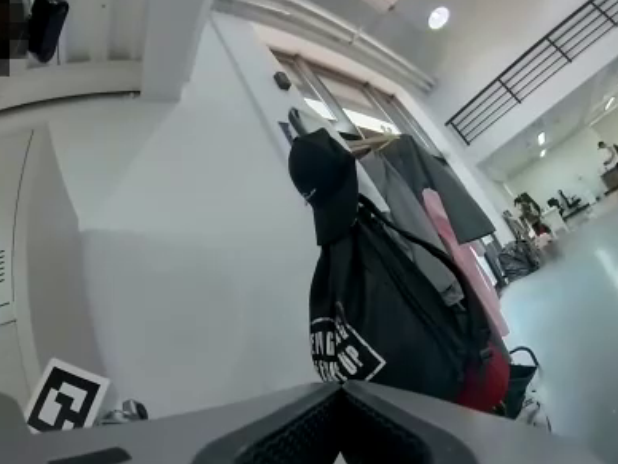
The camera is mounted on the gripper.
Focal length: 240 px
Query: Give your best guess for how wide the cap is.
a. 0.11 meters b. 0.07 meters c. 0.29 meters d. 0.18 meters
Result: a. 0.11 meters
